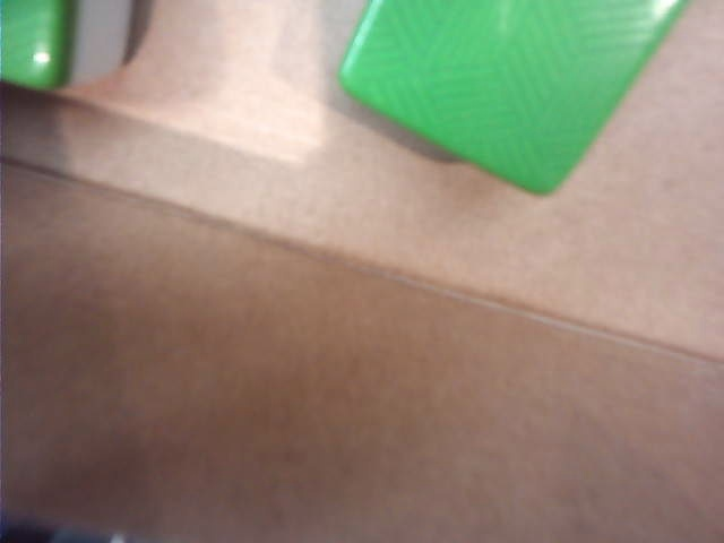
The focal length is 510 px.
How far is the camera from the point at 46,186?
8.9 cm

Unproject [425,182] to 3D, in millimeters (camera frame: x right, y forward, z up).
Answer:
(10, 90, 16)

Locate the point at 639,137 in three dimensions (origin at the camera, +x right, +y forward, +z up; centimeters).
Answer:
(4.4, 8.6, 2.2)

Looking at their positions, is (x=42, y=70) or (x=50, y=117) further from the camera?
(x=50, y=117)

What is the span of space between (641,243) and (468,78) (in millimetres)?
54

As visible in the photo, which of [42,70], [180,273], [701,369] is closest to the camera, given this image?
[42,70]

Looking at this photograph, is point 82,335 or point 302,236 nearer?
point 82,335

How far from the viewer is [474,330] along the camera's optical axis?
91mm

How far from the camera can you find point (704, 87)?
0.08 meters

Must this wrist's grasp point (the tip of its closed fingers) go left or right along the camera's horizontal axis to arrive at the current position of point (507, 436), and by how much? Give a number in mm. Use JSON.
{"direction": "right", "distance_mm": 28}

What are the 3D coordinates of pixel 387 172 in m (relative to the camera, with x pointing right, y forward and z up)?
(0.003, 0.090, 0.018)

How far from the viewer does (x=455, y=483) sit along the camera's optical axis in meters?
0.06

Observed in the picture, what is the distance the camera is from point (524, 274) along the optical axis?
98mm

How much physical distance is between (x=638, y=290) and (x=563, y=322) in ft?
0.05

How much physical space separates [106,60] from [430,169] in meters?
0.05

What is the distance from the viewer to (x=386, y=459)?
0.06 m

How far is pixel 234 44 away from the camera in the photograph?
81mm

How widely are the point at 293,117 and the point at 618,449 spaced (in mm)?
72

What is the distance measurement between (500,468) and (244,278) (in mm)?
48

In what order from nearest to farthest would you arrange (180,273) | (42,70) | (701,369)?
(42,70), (180,273), (701,369)

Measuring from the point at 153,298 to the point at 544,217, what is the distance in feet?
0.22

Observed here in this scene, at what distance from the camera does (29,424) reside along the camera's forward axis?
0.05 metres

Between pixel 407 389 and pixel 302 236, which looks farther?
pixel 302 236

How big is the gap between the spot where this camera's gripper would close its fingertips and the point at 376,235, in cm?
4.6

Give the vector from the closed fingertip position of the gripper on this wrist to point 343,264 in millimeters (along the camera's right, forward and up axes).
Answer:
(4, 2, 40)

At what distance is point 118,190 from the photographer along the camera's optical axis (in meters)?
0.09
